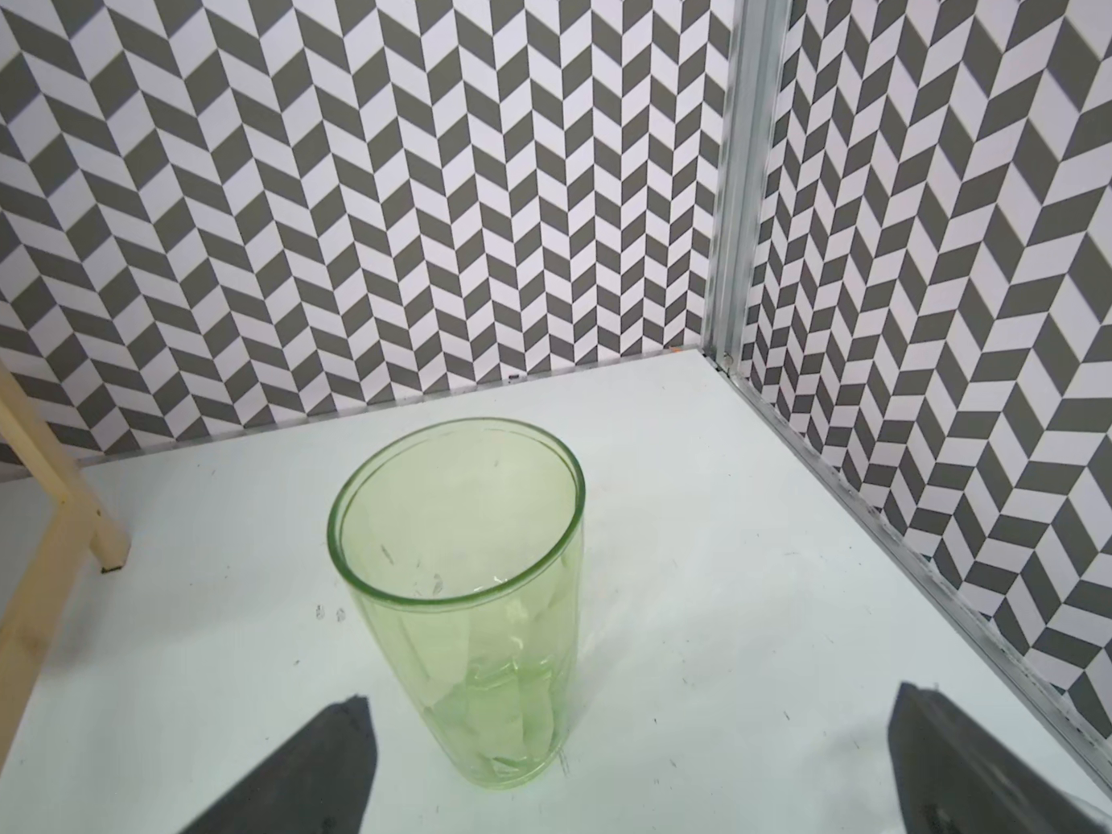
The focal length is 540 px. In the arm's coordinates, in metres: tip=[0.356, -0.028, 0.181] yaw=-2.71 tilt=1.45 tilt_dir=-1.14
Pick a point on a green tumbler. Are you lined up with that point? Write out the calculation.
Green tumbler: pixel (461, 598)
Going straight down, the gripper lands: below the image
Offset right in the image: about -0.038 m
Offset up in the image: about 0.044 m
Image right, in the arm's axes = (cos(yaw), sin(yaw)) = (cos(-2.71), sin(-2.71)) = (-0.908, -0.418)
Image up, in the arm's axes = (-sin(yaw), cos(yaw)) = (0.418, -0.908)
Move = offset right * image right + offset up * image up = -0.038 * (-0.908, -0.418) + 0.044 * (0.418, -0.908) = (0.053, -0.024) m
Goal = tip + move = (0.356, -0.028) + (0.053, -0.024) = (0.409, -0.052) m
Length of the move = sqrt(0.053^2 + (-0.024)^2) = 0.058 m
Lined up (within 0.02 m)? 0.058 >= 0.02, so no
